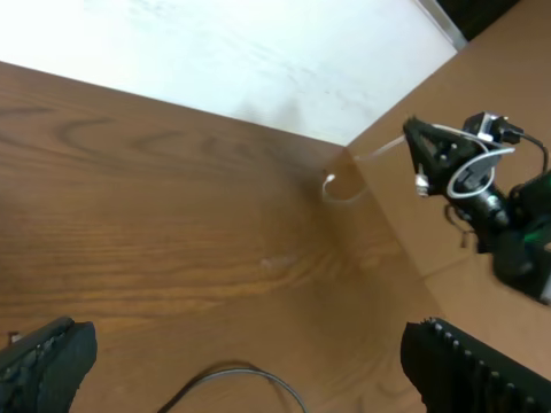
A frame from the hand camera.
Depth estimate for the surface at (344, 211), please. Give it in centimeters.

85.6

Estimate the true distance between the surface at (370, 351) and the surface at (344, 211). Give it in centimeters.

32.2

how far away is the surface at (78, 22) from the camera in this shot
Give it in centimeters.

43.5

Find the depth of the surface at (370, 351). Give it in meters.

0.630

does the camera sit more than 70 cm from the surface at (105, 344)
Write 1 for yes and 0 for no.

0

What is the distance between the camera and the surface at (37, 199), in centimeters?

37.1

